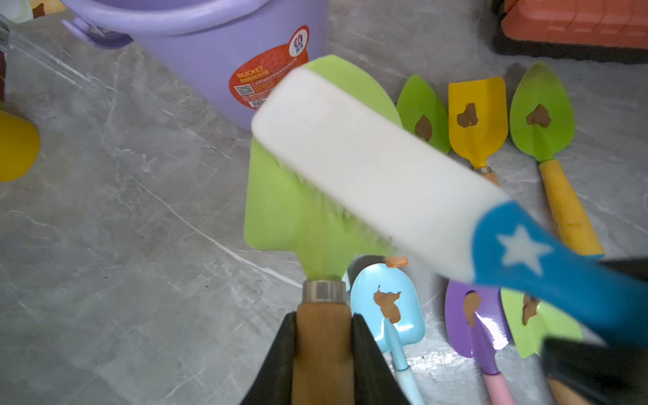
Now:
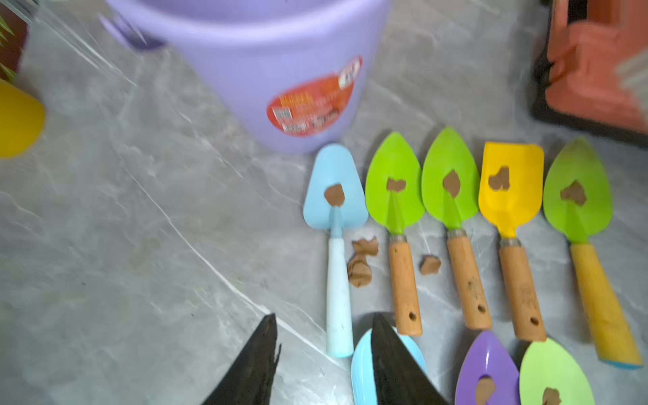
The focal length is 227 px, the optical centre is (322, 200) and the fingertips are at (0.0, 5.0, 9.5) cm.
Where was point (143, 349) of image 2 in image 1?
[169, 322]
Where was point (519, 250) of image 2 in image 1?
[490, 177]
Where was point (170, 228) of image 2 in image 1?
[173, 216]
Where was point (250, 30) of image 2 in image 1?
[189, 13]
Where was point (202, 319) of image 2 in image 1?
[215, 288]
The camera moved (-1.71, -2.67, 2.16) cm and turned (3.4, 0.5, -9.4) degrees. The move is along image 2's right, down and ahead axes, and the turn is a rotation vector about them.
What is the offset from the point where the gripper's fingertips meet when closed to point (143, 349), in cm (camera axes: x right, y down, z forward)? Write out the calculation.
In image 1: (169, 322)
Lens distortion: small
With the camera's turn undone = (169, 322) rotated by (-3.4, -0.5, 9.4) degrees = (142, 312)
Disparity in y = 312 - 349 = -37 px
Pixels from centre = 312 - 200 = 112 px
Depth = (focal length × move down - pixels from centre × move ahead) / disparity = (227 × (-2.67) - 112 × 2.16) / (-37) = (-606.09 - 241.92) / (-37) = -848.01 / (-37) = 22.9 cm
Right of the camera ≈ -18.1 cm
Down from the camera ≈ 14.1 cm
Offset = (right, down, depth) - fingertips = (-18.1, 14.1, 22.9) - (0.0, 5.0, 9.5) = (-18.1, 9.1, 13.4) cm
Would the fingertips close on that exact spot? no
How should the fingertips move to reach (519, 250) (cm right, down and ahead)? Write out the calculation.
In image 1: (490, 177)
Lens distortion: small
With the camera's turn undone = (490, 177) rotated by (-3.4, -0.5, 9.4) degrees = (487, 218)
Disparity in x = 487 - 519 = -32 px
Pixels from centre = 487 - 322 = 165 px
Depth = (focal length × move right - pixels from centre × move ahead) / disparity = (227 × (-1.71) - 165 × 2.16) / (-32) = (-388.17 - 356.4) / (-32) = -744.57 / (-32) = 23.3 cm
Right of the camera ≈ 20.3 cm
Down from the camera ≈ 4.9 cm
Offset = (right, down, depth) - fingertips = (20.3, 4.9, 23.3) - (0.0, 5.0, 9.5) = (20.3, -0.1, 13.8) cm
Would the fingertips close on that exact spot? no
